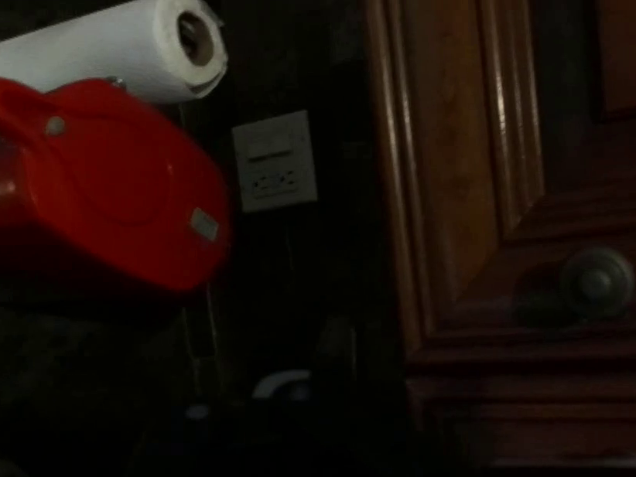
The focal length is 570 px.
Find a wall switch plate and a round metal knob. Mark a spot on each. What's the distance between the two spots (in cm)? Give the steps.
Wall switch plate: at (275, 158), depth: about 72.7 cm
Round metal knob: at (598, 273), depth: about 21.1 cm
Gap in the image plane: about 27.7 cm
Depth gap = 72.7 - 21.1 = 51.6 cm
Distance = sqrt(gap in the image plane^2 + depth gap^2) = sqrt(27.7^2 + 51.6^2) = 58.6 cm
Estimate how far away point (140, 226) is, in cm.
44.3
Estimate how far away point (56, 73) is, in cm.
47.3
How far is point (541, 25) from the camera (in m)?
0.238
